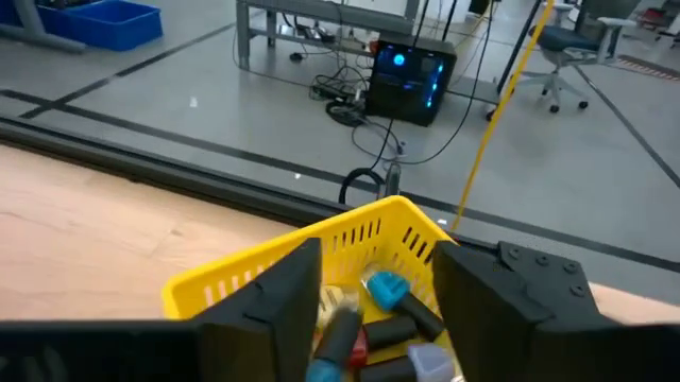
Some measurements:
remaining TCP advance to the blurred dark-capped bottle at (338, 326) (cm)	5.3
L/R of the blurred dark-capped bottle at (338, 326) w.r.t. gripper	left
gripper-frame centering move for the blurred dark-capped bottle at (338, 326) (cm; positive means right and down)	(-1.2, 7.8)
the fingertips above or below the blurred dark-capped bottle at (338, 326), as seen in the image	above
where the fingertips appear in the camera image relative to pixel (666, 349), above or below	above
